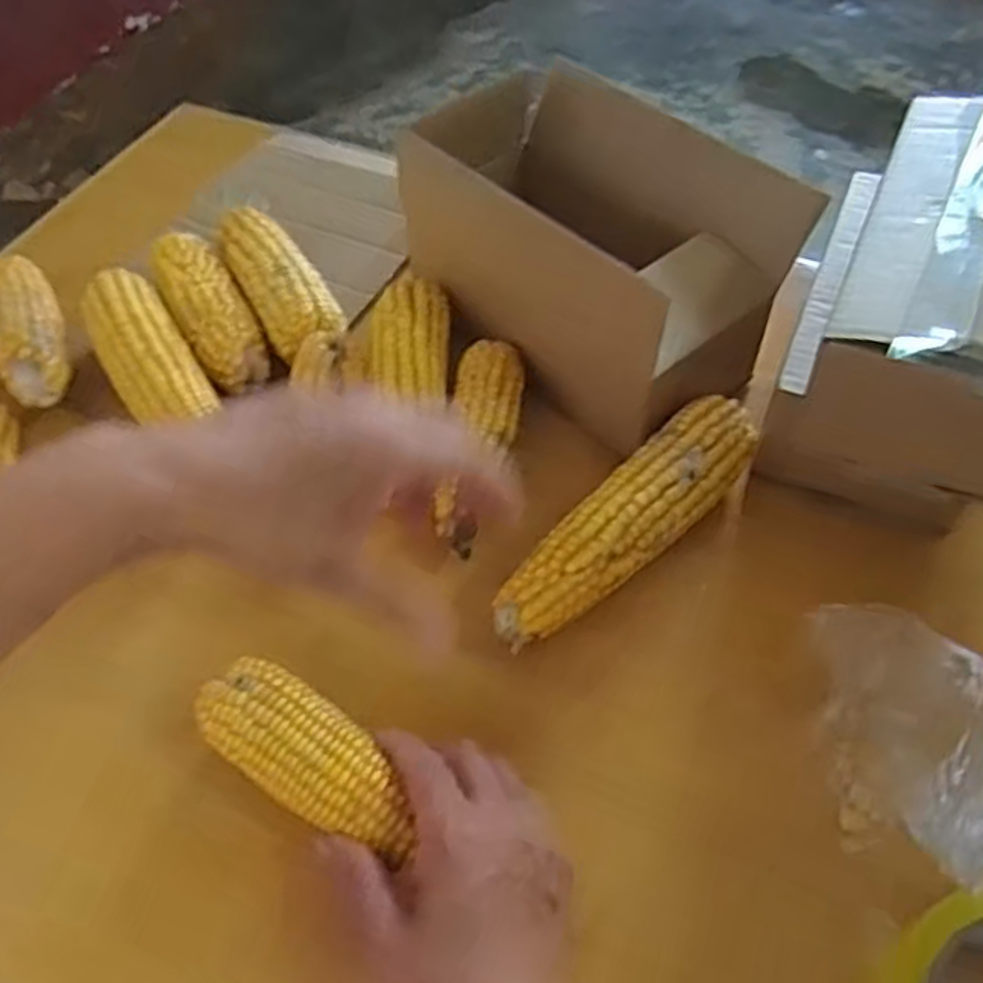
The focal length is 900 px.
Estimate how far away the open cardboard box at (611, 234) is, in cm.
53.8
